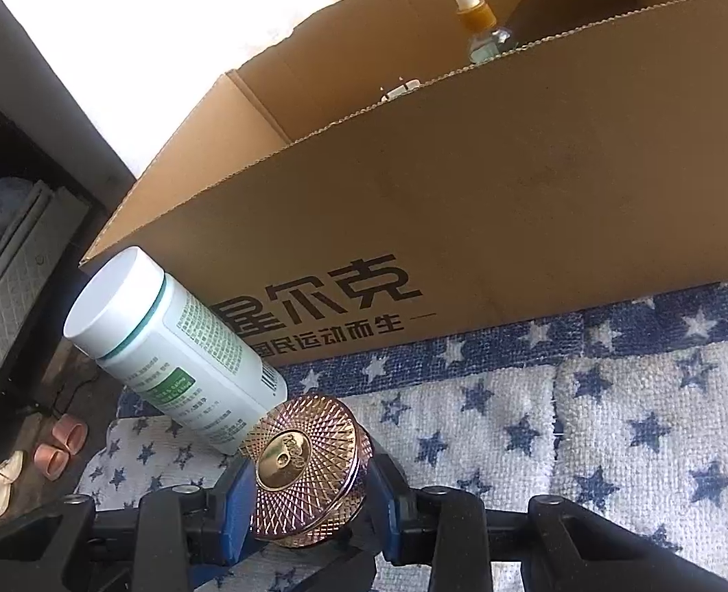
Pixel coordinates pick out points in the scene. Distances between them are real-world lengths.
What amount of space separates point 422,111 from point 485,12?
166 millimetres

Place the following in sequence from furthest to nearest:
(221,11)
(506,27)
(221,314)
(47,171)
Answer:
(47,171)
(221,11)
(506,27)
(221,314)

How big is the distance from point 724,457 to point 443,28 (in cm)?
30.1

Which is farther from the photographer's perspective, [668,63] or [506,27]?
[506,27]

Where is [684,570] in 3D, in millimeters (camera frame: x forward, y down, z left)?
(57, 39, -49)

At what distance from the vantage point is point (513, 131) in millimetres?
141

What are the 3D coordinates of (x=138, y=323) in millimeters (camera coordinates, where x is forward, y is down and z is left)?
(193, 10, 91)

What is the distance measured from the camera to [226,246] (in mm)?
205

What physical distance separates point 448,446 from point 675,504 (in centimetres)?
9.1

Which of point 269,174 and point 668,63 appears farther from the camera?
point 269,174

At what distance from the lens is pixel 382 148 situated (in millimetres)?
155

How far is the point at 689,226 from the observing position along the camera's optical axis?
15.0 centimetres

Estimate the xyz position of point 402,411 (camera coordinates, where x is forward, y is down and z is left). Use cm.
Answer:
(21.1, 4.8, -1.7)

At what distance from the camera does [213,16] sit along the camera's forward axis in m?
0.584

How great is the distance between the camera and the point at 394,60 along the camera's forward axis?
339 millimetres

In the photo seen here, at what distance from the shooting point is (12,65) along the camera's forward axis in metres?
1.624

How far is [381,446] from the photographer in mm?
208

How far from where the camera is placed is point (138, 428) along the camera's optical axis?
1.009 feet

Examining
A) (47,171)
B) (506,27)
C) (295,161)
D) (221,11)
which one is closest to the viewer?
(295,161)

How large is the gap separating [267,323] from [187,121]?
0.560 ft

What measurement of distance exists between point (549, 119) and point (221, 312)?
0.175m

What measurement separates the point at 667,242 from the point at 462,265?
0.078m

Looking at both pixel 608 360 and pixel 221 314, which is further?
pixel 221 314
